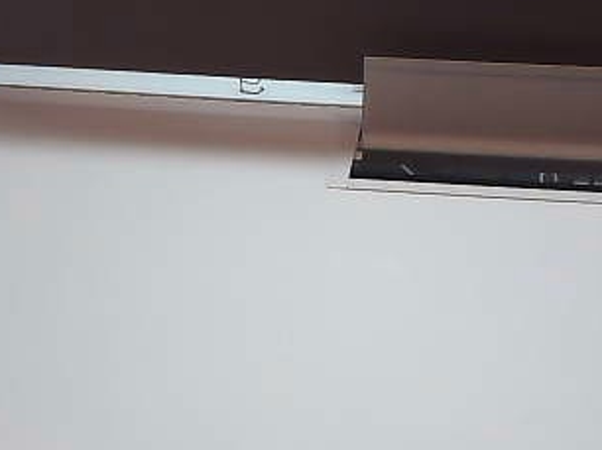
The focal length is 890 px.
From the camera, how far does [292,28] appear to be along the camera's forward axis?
0.670 metres

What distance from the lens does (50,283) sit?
1.512 feet

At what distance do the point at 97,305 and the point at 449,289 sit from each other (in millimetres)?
175

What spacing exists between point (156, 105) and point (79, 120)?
0.062 m

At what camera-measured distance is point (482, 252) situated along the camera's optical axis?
19.35 inches

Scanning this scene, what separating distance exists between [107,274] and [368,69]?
0.266 metres

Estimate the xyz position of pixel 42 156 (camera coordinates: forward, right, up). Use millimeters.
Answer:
(616, -171, 45)

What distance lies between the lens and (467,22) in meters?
0.648

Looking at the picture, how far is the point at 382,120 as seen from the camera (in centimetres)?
65.4

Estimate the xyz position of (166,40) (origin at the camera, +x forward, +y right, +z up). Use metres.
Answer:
(0.688, -0.100, 0.137)

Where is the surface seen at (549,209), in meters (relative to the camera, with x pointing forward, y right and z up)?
(0.543, 0.153, 0.010)

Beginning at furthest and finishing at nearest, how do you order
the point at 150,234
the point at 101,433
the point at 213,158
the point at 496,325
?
the point at 213,158, the point at 150,234, the point at 496,325, the point at 101,433

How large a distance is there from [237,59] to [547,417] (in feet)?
1.362

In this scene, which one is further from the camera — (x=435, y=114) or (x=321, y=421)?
(x=435, y=114)

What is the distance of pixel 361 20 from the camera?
25.97 inches

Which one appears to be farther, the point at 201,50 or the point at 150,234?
the point at 201,50

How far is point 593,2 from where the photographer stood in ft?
2.064

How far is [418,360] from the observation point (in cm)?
39.6

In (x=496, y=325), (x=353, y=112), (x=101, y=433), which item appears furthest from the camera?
(x=353, y=112)

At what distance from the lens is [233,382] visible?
0.384m

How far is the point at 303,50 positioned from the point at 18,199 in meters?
0.240

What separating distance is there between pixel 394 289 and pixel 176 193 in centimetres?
17.4

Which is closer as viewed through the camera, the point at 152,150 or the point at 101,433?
the point at 101,433
